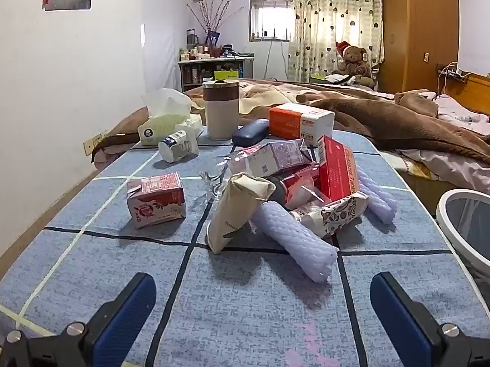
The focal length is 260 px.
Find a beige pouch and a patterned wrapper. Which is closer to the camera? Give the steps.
Beige pouch: at (237, 211), depth ≈ 24.7 cm
Patterned wrapper: at (333, 215), depth ≈ 27.7 cm
Depths: 24.7 < 27.7
Answer: beige pouch
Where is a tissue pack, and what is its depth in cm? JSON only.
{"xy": [166, 121], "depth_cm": 54.4}
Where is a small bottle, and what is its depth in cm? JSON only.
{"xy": [178, 146], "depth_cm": 46.3}
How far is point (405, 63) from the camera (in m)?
1.727
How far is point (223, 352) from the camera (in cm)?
17.1
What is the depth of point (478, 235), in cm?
38.7
